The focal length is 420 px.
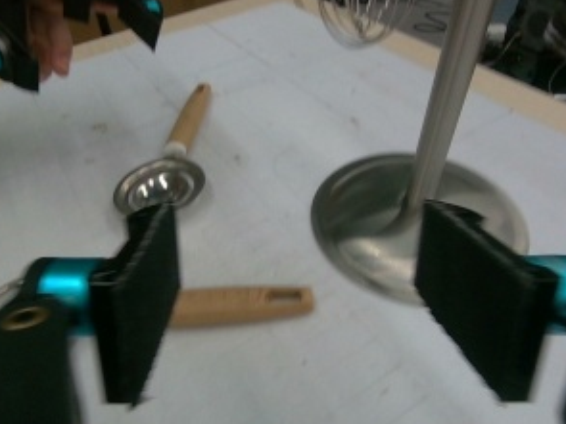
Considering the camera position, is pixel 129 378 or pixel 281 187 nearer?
pixel 129 378

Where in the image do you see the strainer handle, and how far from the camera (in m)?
[242,306], 0.242 m

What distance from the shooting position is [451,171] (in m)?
0.336

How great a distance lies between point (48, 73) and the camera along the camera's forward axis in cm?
30.3

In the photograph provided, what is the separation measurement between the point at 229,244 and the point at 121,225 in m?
0.088

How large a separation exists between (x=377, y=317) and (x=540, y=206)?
0.158 metres

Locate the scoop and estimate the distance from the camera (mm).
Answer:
(160, 187), 327 mm

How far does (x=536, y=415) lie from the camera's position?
20.8 centimetres

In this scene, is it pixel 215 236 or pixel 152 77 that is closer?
pixel 215 236

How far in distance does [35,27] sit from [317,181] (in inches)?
9.49

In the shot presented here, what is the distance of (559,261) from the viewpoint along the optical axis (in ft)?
0.248

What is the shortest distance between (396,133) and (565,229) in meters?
0.152

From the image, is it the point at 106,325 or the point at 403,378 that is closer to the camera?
the point at 106,325

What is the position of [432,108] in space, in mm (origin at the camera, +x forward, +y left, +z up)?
(244, -85, 59)

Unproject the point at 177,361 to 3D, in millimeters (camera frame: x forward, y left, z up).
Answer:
(234, 61, -86)

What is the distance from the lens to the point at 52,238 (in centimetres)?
30.6

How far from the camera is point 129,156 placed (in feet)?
1.238

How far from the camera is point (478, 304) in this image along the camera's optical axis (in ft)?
0.267

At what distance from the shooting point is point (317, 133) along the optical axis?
390 mm
